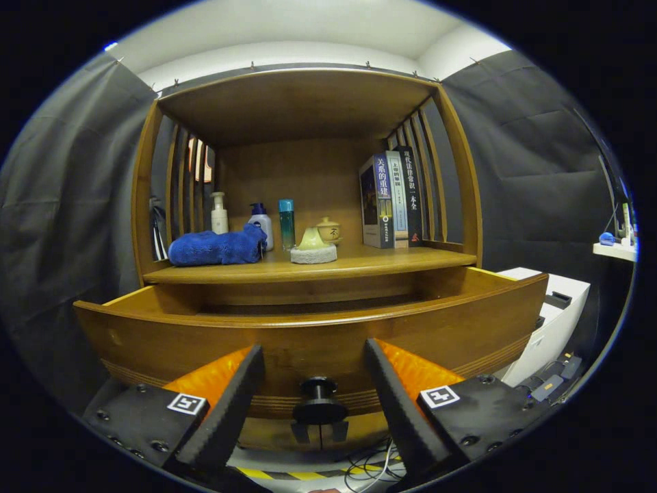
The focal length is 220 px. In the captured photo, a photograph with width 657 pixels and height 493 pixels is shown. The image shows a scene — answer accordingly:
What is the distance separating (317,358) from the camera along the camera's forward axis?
0.484 ft

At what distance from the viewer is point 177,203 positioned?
42.5 cm

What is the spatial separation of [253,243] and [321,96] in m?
0.390

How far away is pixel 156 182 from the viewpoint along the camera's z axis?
0.939 meters

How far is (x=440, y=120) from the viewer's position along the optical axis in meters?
1.117

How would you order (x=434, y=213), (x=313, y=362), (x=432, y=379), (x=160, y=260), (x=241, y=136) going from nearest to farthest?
(x=432, y=379) < (x=313, y=362) < (x=160, y=260) < (x=434, y=213) < (x=241, y=136)

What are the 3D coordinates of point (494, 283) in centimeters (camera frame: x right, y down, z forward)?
(23.4, 5.6, 24.6)

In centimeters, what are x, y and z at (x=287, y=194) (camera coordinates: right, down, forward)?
(-12.2, -18.0, 65.1)

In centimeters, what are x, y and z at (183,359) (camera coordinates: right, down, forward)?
(-12.1, 10.9, 13.6)

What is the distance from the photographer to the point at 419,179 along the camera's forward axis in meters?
0.489

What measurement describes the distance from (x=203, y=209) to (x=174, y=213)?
0.131 metres

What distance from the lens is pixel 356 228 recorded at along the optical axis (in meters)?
0.680

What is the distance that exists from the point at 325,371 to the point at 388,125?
0.670 metres

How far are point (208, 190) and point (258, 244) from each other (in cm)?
33.9

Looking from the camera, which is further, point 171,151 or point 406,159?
point 406,159

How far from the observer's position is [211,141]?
1.745ft

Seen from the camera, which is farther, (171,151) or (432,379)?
(171,151)

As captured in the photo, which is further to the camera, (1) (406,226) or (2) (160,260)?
(1) (406,226)

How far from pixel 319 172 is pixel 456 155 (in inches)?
16.62

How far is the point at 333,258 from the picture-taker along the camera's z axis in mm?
362

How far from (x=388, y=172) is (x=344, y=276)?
1.081 ft

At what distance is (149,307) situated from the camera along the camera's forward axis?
0.243 m

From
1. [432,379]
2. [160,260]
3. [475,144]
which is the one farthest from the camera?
[475,144]
